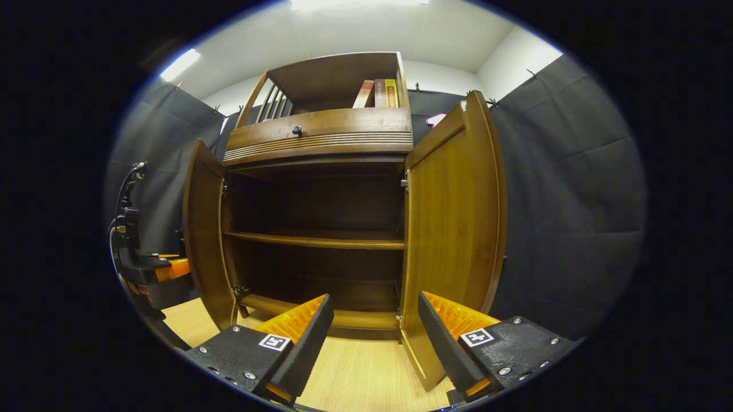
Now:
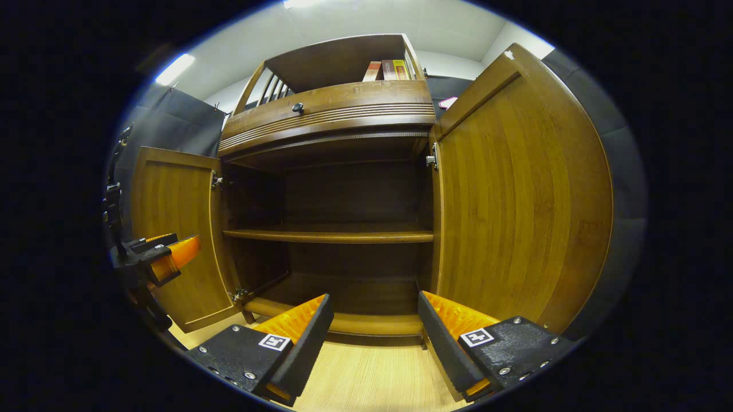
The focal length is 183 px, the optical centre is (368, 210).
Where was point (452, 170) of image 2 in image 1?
[418, 194]
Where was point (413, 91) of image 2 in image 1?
[396, 120]
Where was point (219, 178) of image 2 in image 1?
[224, 186]
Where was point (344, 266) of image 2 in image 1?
[331, 268]
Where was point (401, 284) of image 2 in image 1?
[380, 284]
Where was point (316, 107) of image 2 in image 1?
[312, 131]
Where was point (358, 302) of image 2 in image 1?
[342, 299]
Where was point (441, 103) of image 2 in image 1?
[428, 119]
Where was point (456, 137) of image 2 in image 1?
[422, 169]
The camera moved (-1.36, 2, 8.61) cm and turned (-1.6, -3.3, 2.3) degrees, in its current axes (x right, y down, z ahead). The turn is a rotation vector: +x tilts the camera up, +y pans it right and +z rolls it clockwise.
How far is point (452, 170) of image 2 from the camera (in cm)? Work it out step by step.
Same point in image 1: (418, 194)
Lens distortion: too large to triangulate
Depth by eye ≈ 25.4 cm
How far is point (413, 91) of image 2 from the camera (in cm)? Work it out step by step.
Same point in image 1: (396, 120)
Lens distortion: too large to triangulate
Depth by eye ≈ 31.6 cm
